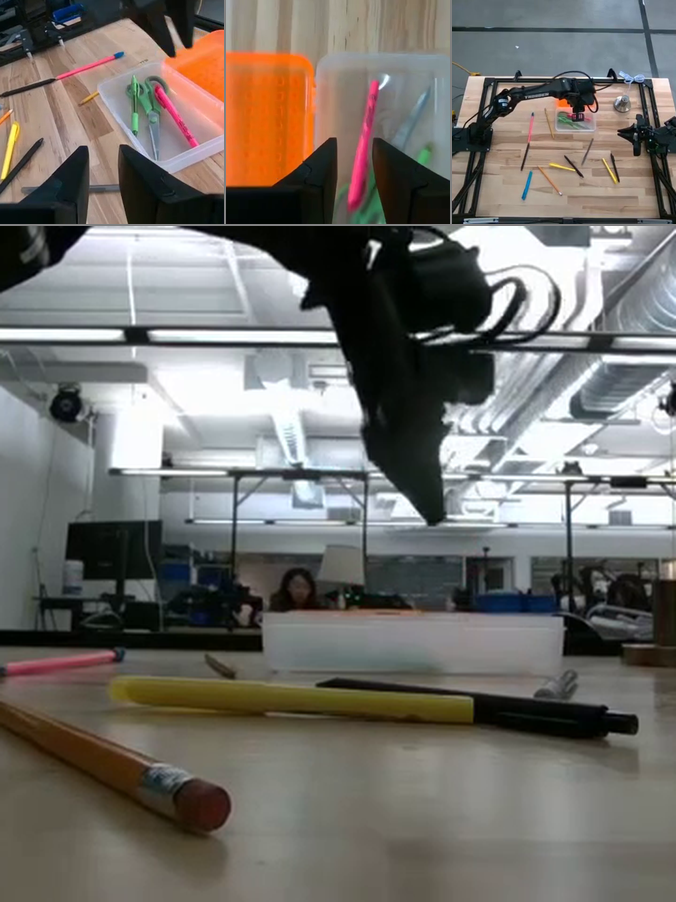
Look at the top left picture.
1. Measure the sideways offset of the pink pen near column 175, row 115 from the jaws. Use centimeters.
Approximately 13 cm to the right.
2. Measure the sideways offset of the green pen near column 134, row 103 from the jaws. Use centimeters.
Approximately 8 cm to the right.
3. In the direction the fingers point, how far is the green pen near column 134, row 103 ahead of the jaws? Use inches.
11 in ahead.
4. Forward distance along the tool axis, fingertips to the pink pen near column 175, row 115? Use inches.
Around 9 in to go.
